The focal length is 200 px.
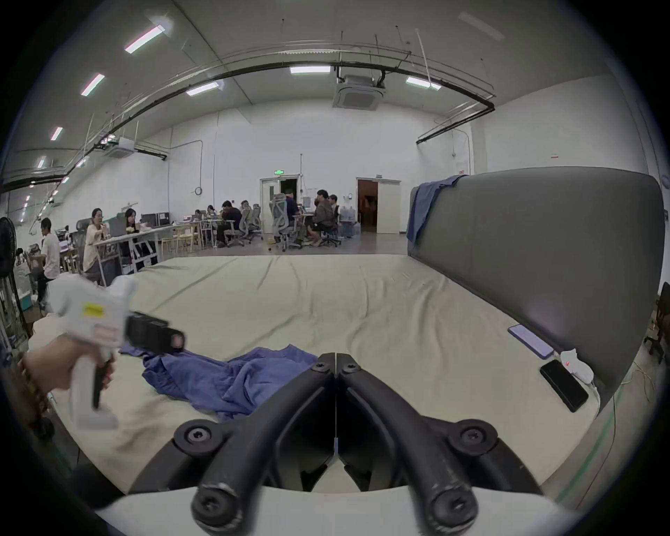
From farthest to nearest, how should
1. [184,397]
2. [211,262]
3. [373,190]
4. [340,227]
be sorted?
[373,190], [340,227], [211,262], [184,397]

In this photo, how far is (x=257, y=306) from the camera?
0.627m

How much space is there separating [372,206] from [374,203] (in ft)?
0.452

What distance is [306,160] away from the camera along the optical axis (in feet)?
20.949

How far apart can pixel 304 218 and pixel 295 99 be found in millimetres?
5495

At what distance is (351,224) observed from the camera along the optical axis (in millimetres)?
6158

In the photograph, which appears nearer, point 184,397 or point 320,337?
point 184,397

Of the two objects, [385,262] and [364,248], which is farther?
[364,248]

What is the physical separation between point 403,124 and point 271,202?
6260mm

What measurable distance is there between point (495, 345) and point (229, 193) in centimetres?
808.0

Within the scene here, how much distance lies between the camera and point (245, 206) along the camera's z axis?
4907 mm

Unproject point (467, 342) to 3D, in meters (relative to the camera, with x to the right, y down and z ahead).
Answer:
(0.340, 0.192, 0.412)

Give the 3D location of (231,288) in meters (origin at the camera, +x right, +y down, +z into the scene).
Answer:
(-0.440, 0.085, 0.769)

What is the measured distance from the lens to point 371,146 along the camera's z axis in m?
6.358

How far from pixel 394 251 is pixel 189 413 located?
4499 mm

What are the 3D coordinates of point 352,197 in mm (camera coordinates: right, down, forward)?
(644, -2557, 6889)

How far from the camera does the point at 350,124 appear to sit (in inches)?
238.95

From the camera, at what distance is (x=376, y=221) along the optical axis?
725.2cm

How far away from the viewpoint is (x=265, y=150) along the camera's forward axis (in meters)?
6.139

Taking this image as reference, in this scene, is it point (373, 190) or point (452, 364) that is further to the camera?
point (373, 190)

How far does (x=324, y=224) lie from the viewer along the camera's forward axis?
4.307 m

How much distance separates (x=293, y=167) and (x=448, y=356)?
7351 millimetres

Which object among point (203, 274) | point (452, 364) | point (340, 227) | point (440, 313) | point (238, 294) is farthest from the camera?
point (340, 227)
